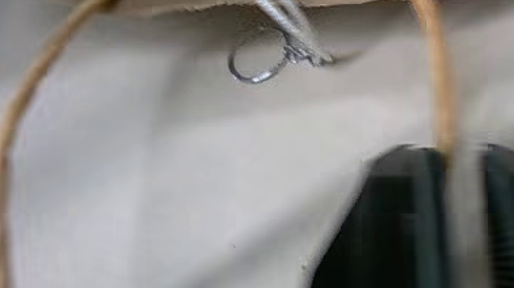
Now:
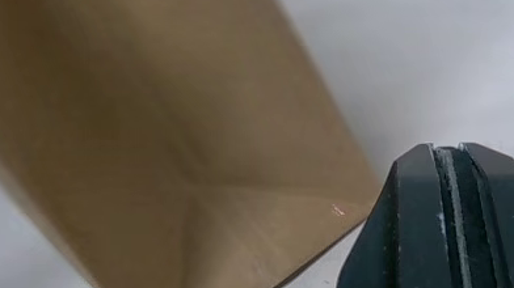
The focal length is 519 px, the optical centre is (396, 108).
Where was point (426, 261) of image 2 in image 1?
on the gripper
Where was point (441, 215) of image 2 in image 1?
on the gripper
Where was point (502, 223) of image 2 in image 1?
on the gripper
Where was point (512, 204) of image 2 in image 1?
on the gripper
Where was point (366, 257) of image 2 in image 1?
on the gripper
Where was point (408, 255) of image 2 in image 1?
on the gripper
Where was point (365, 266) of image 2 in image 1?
on the gripper
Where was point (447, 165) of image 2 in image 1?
on the gripper
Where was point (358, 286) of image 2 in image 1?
on the gripper
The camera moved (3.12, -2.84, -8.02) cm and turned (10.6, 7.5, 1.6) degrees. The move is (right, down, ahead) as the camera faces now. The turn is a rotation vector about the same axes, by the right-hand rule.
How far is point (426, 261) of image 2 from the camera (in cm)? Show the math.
In image 1: it moves with the camera, so can't triangulate
Depth ≈ 6.2 cm
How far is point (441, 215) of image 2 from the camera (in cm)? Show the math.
In image 1: it moves with the camera, so can't triangulate
Depth ≈ 6.9 cm
